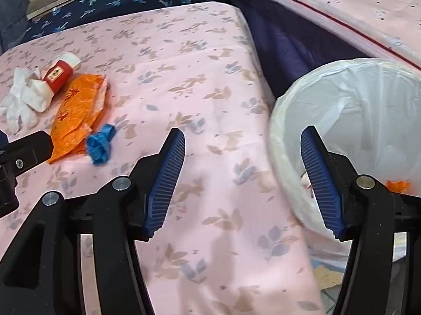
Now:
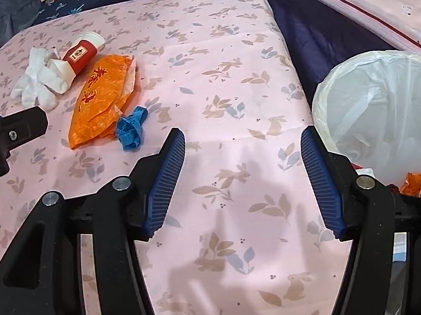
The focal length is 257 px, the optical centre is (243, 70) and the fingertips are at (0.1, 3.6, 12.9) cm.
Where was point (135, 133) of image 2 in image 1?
[102, 149]
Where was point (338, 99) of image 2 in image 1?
[305, 110]
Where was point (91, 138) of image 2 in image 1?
[65, 154]
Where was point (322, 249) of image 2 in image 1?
[272, 263]
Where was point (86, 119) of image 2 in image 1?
[60, 136]
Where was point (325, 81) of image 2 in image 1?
[286, 94]
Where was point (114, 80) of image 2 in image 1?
[85, 99]
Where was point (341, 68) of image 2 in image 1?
[304, 80]
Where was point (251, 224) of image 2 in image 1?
[204, 236]
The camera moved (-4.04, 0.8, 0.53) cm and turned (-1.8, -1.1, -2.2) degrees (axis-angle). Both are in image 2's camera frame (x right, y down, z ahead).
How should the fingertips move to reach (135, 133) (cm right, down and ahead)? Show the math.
Same point in image 1: (102, 149)
Lens distortion: too large to triangulate
Estimated depth ≈ 23.6 cm
Right of the camera ≈ -10.8 cm
Down from the camera ≈ 6.3 cm
From the fingertips = (right, down, depth) − fingertips = (-10.8, 6.3, 23.6) − (0.1, 3.6, 12.9) = (-10.9, 2.7, 10.7) cm
If I closed now, would that point be between the fingertips? no
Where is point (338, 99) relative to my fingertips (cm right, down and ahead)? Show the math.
Same point in image 1: (305, 110)
Lens distortion: too large to triangulate
Estimated depth ≈ 31.2 cm
Right of the camera ≈ 12.3 cm
Down from the camera ≈ 3.7 cm
From the fingertips = (right, down, depth) − fingertips = (12.3, 3.7, 31.2) − (0.1, 3.6, 12.9) = (12.2, 0.1, 18.3) cm
If I closed now, would that point be between the fingertips? no
